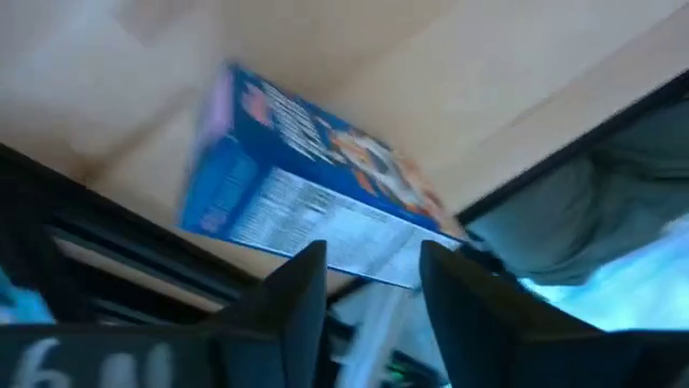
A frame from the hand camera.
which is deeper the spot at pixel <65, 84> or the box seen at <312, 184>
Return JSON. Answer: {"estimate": "spot at pixel <65, 84>"}
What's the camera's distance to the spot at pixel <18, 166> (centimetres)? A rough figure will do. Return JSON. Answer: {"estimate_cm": 16}
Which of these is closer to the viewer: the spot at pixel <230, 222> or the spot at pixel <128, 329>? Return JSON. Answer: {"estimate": "spot at pixel <128, 329>"}
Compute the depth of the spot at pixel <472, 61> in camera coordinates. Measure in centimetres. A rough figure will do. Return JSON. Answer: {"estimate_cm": 18}
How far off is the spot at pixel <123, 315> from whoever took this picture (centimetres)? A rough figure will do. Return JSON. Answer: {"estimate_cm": 22}
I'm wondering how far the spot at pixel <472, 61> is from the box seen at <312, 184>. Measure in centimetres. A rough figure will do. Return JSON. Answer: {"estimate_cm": 12}
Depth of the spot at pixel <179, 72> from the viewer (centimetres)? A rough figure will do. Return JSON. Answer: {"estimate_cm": 16}
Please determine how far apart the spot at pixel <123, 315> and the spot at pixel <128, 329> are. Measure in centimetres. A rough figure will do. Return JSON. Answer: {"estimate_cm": 23}
